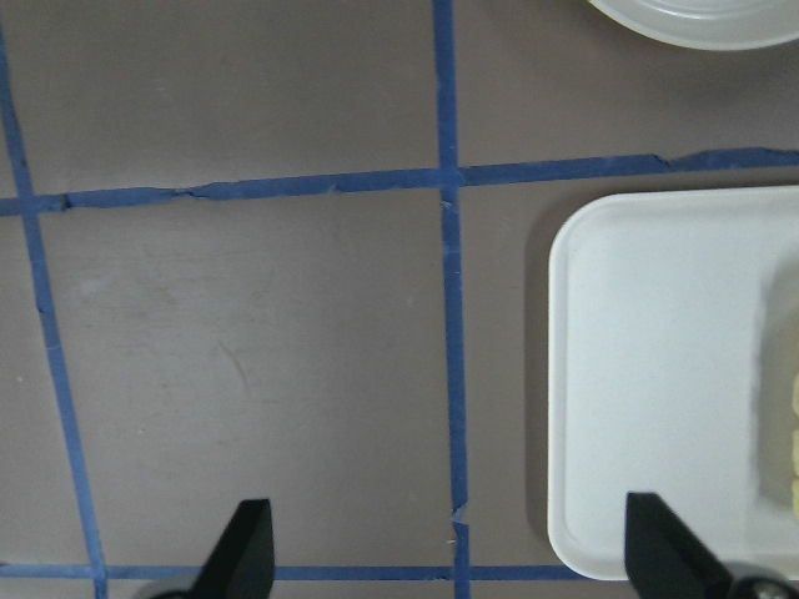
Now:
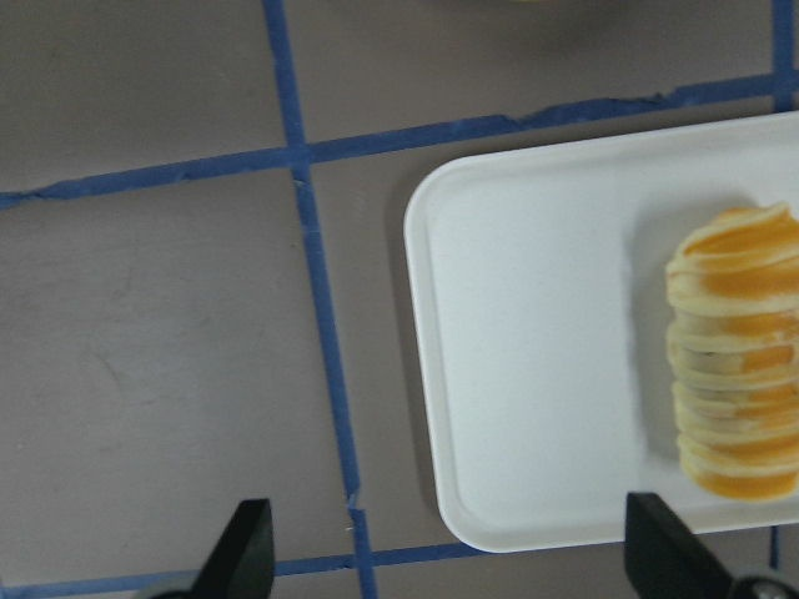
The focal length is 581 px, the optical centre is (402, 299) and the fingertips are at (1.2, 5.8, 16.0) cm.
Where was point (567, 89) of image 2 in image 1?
[722, 135]
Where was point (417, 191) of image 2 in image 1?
[567, 222]
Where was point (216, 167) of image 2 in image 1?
[367, 182]
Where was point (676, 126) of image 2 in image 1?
out of view
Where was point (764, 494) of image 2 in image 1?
out of view
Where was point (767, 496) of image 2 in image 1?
out of view
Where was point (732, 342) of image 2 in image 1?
out of view
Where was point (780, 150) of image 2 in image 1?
out of view
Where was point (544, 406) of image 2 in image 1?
[662, 441]
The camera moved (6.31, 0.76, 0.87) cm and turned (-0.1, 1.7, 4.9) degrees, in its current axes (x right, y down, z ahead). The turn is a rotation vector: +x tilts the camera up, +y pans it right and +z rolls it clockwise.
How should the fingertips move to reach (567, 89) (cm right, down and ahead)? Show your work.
In image 1: (722, 135)
Lens distortion: small
Without the rotation = (722, 135) rotated by (0.1, -1.7, -4.9) degrees = (685, 111)
Shift in x = 685 - 567 = 118 px
Pixels from centre = 685 - 402 = 283 px
Depth = (focal length * move right - pixels from centre * move ahead) / shift = (581 * 6.31 - 283 * 0.87) / 118 = (3666.11 - 246.21) / 118 = 3419.9 / 118 = 29.0 cm
Right of the camera = (x - centre x) * depth / focal length = (567 - 402) * 29.0 / 581 = 8.2 cm
Down from the camera = (y - centre y) * depth / focal length = (89 - 299) * 29.0 / 581 = -10.5 cm
From the fingertips = (right, down, depth) - fingertips = (8.2, -10.5, 29.0) - (1.2, 5.8, 16.0) = (7.0, -16.3, 13.0) cm
Is that point where the fingertips would close? no
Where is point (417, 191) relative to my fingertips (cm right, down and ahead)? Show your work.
In image 1: (567, 222)
Lens distortion: small
Without the rotation = (567, 222) rotated by (0.1, -1.7, -4.9) degrees = (541, 209)
Shift in x = 541 - 417 = 124 px
Pixels from centre = 541 - 402 = 139 px
Depth = (focal length * move right - pixels from centre * move ahead) / shift = (581 * 6.31 - 139 * 0.87) / 124 = (3666.11 - 120.93) / 124 = 3545.18 / 124 = 28.6 cm
Right of the camera = (x - centre x) * depth / focal length = (417 - 402) * 28.6 / 581 = 0.7 cm
Down from the camera = (y - centre y) * depth / focal length = (191 - 299) * 28.6 / 581 = -5.3 cm
From the fingertips = (right, down, depth) - fingertips = (0.7, -5.3, 28.6) - (1.2, 5.8, 16.0) = (-0.5, -11.1, 12.6) cm
Is that point where the fingertips would close? no
